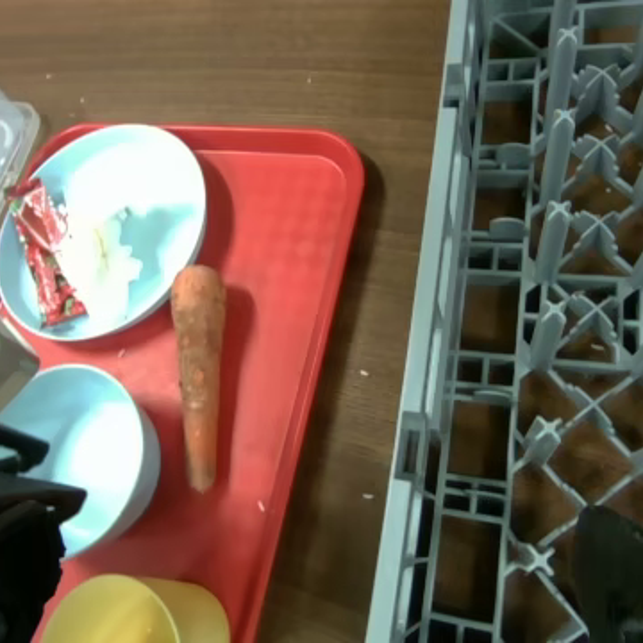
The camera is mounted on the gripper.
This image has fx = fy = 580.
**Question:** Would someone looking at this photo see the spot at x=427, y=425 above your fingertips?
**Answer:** Yes.

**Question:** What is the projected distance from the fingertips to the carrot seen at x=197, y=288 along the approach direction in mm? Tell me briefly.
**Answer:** Roughly 279 millimetres ahead of the tips.

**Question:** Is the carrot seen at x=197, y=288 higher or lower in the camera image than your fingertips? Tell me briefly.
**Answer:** In the camera image, the carrot seen at x=197, y=288 appears higher than the fingertips.

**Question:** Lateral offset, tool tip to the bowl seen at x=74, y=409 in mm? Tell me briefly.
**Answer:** From here, 165 millimetres to the left.

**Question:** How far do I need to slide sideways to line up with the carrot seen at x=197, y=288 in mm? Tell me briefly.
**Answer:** About 76 millimetres to the left.

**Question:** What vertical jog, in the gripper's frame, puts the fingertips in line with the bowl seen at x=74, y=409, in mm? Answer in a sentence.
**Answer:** It's 150 millimetres down.

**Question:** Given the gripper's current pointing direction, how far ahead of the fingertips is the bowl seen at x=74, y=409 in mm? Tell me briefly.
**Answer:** 262 millimetres ahead.

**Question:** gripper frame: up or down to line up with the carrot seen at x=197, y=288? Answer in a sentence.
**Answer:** The gripper should go down.

